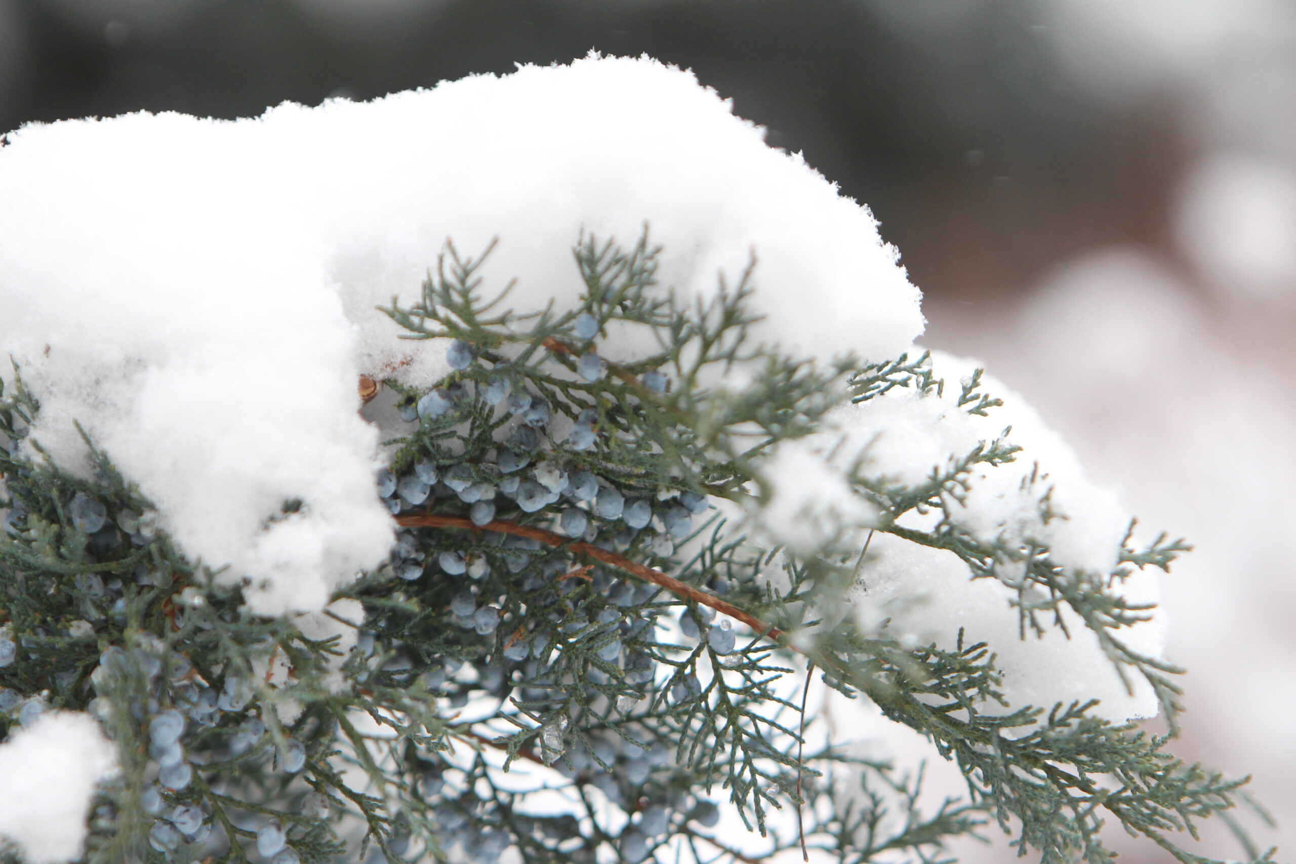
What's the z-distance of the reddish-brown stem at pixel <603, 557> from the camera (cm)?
18.5 centimetres

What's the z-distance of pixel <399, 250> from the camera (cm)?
17.5 centimetres

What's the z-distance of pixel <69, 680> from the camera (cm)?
16.4 centimetres

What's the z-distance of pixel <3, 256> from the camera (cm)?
16.6 centimetres

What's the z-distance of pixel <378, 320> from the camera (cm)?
17.5 centimetres

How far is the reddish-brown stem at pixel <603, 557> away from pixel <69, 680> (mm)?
96 millimetres

